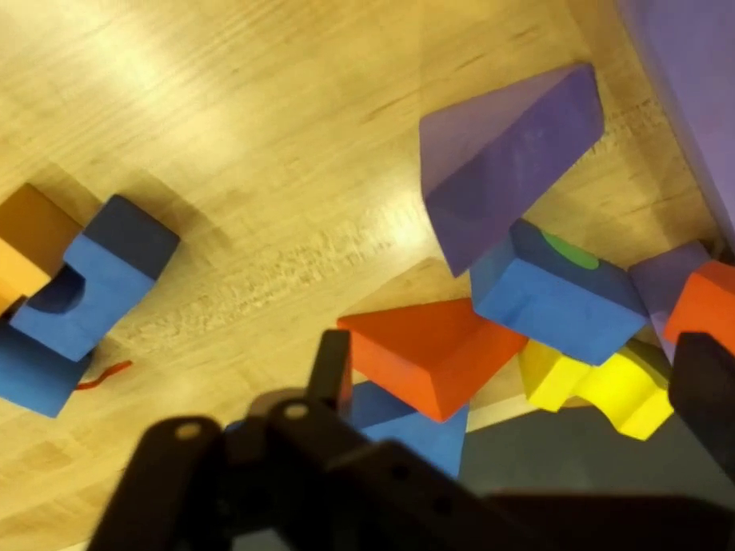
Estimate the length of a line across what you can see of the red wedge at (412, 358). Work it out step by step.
True size ≈ 6.0 cm
Edges: (390, 392), (453, 299)
Apparent size = √((453 - 390)² + (392 - 299)²) = 112 px
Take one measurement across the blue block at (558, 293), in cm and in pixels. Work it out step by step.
True size ≈ 5.1 cm
Edges: (535, 341), (580, 250)
Apparent size = √((580 - 535)² + (341 - 250)²) = 102 px
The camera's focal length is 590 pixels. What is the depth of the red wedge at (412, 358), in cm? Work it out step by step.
Distance from the camera = focal length · true size / apparent size = 590 · 6.0 / 112 = 31.6 cm
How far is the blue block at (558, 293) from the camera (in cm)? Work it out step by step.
Distance from the camera = focal length · true size / apparent size = 590 · 5.1 / 102 = 29.5 cm
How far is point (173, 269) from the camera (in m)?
0.310
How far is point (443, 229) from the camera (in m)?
0.208
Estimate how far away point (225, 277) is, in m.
0.312
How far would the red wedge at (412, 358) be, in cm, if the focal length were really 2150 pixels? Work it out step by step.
Distance from the camera = focal length · true size / apparent size = 2150 · 6.0 / 112 = 115.2 cm
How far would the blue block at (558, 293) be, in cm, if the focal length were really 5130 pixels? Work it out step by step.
Distance from the camera = focal length · true size / apparent size = 5130 · 5.1 / 102 = 256.5 cm
